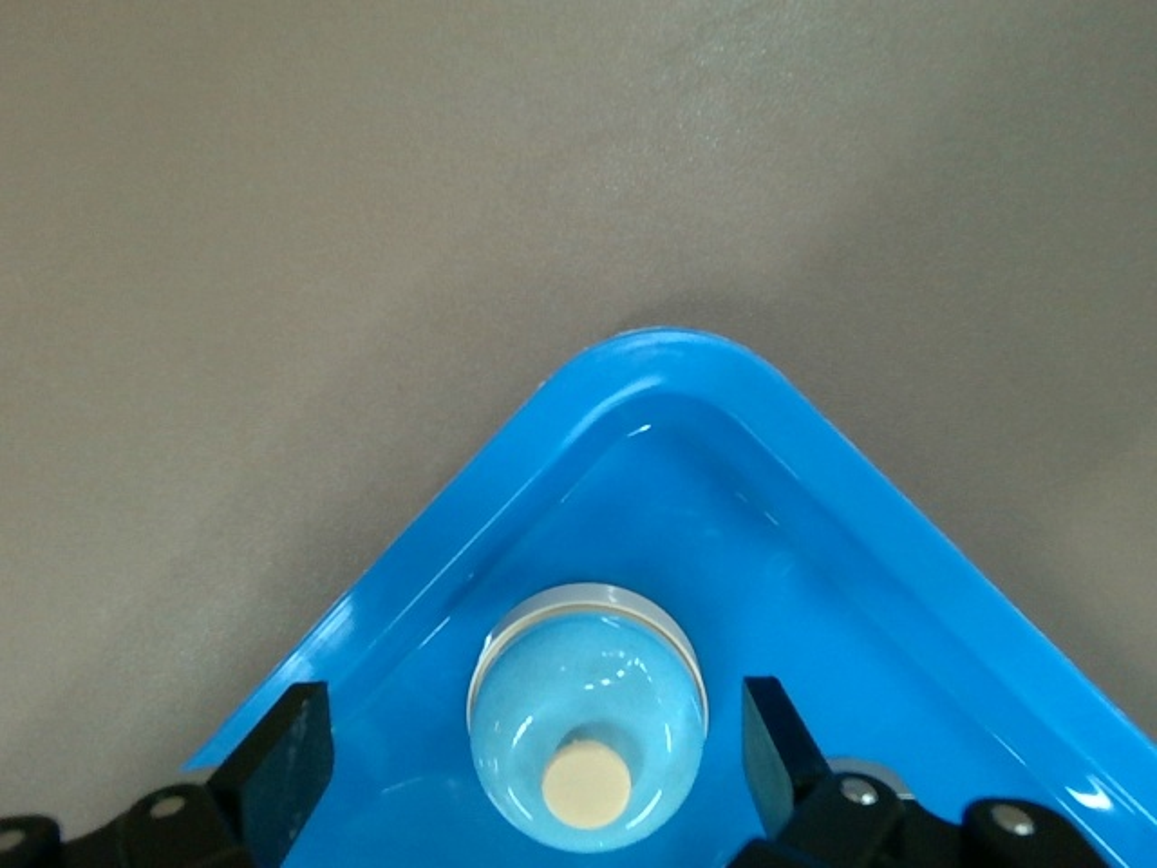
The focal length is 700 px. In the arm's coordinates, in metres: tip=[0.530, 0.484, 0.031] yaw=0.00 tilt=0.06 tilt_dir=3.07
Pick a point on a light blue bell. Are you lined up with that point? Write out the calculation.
Light blue bell: pixel (588, 726)
Where the gripper would land: (536, 691)
Error right in the picture: about 0.012 m
Error up in the picture: about -0.005 m
Picture right, in the arm's axes = (cos(yaw), sin(yaw)) = (cos(0.00), sin(0.00)) = (1.000, 0.000)
Picture up, in the arm's axes = (-sin(yaw), cos(yaw)) = (0.000, 1.000)
Move = error right * picture right + error up * picture up = 0.012 * (1.000, 0.000) + (-0.005) * (0.000, 1.000) = (0.012, -0.005) m
New position = tip + move = (0.530, 0.484) + (0.012, -0.005) = (0.542, 0.479) m
Distance to move = sqrt(0.012^2 + (-0.005)^2) = 0.013 m
Lined up (within 0.02 m)? 0.013 < 0.02, so yes
